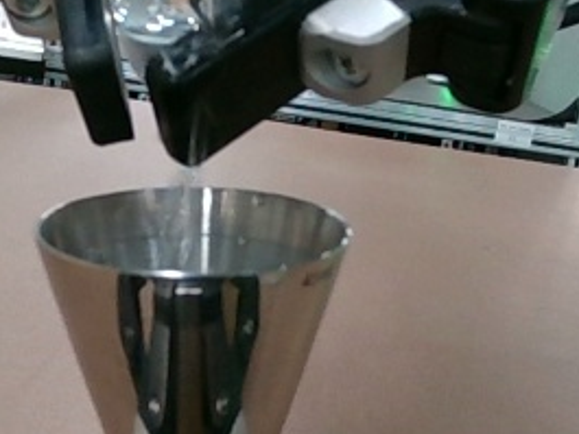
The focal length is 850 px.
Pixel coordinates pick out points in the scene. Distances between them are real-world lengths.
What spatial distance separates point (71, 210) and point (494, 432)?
310 mm

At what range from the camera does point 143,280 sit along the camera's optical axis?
0.10 meters

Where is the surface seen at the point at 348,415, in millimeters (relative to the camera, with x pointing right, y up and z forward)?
(27, -91, 390)

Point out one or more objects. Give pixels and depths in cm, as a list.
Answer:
- metal cone cup (191, 350): 10.8 cm

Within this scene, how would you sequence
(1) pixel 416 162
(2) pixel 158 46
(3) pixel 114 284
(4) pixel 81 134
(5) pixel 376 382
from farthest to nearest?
(1) pixel 416 162, (4) pixel 81 134, (5) pixel 376 382, (2) pixel 158 46, (3) pixel 114 284

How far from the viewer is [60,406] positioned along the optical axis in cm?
35.4

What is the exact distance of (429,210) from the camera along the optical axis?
84.3cm

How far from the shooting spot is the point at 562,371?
48.2cm

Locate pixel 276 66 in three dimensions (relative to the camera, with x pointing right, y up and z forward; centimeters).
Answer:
(-0.3, 3.2, 17.7)

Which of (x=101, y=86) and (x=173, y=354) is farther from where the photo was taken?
(x=101, y=86)

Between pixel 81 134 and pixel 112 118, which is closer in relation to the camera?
pixel 112 118

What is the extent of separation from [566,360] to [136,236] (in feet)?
1.35

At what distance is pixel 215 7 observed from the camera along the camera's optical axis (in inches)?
6.53

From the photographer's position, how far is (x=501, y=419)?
1.345 feet

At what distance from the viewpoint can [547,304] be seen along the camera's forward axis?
596 mm

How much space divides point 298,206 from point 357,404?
27.3 cm

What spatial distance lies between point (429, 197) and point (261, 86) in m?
0.74

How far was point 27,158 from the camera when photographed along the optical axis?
79.5cm
